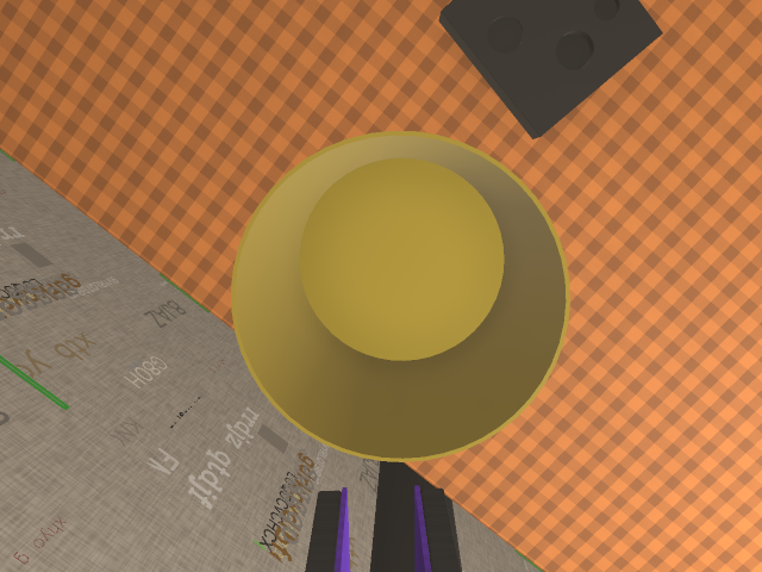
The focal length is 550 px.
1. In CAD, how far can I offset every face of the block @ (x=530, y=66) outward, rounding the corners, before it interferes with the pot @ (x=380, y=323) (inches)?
2 inches
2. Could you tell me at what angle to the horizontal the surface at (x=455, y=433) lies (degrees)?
89 degrees
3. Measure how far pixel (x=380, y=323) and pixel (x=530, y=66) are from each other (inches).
8 inches
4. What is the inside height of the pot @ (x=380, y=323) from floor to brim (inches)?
5 inches
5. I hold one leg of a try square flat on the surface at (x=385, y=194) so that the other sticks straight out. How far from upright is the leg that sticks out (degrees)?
0 degrees
